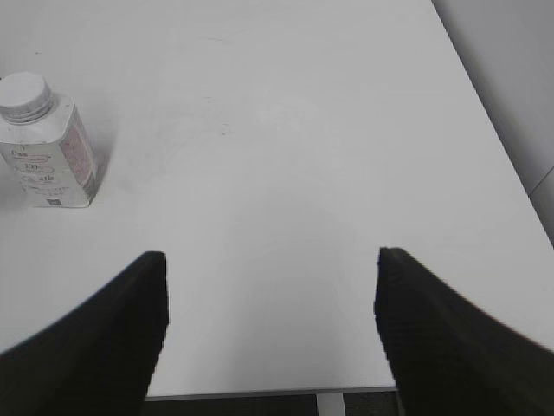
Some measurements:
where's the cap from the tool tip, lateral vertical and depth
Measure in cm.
Left by 18.1 centimetres, up by 0.7 centimetres, forward by 22.7 centimetres.
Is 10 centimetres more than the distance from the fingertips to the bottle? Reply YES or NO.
NO.
